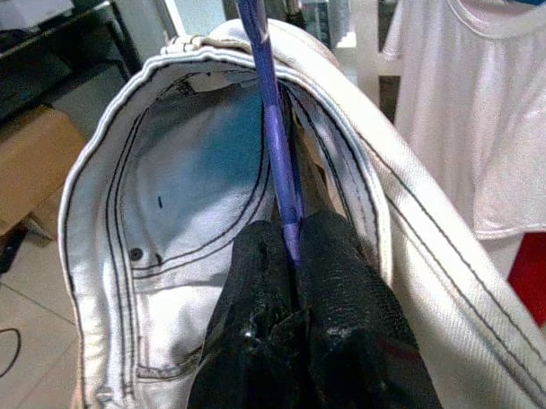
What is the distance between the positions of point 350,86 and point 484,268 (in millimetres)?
59

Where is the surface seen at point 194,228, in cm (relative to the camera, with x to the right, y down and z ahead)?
(-3.0, 0.9, 14.0)

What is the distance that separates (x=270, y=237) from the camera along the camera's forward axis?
0.261 feet

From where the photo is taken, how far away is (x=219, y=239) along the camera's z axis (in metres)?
0.140

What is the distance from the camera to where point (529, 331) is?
82 mm

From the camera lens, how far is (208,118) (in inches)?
5.17

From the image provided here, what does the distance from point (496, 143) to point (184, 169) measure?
438mm

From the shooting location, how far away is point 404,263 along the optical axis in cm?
9.1

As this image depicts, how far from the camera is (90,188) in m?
0.117

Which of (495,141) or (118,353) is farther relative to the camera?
(495,141)

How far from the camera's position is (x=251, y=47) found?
0.265 ft

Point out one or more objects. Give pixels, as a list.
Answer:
- purple hanger [276,134]

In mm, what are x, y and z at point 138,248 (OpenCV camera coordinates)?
(-49, 16, 134)

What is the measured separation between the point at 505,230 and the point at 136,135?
498mm

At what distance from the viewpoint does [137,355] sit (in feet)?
0.435

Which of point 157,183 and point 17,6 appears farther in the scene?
point 17,6

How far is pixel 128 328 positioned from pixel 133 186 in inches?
1.97

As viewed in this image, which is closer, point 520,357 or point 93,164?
point 520,357
